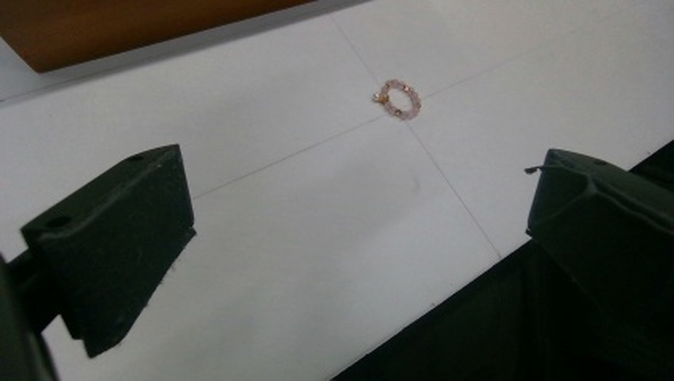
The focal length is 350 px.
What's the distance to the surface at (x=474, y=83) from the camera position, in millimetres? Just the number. 237
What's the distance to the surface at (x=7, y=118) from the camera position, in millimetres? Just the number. 172
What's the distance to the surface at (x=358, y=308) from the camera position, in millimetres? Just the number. 168
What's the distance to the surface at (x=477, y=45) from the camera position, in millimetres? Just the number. 252
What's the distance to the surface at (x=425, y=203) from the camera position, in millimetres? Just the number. 196
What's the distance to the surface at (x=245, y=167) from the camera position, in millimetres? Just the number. 185
